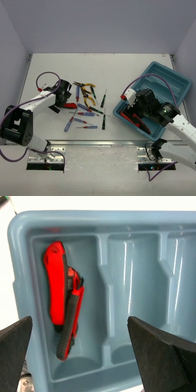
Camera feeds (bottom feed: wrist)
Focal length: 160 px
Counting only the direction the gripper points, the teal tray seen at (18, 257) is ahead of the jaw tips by 7.9 centimetres.
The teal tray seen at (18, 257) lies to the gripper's left.
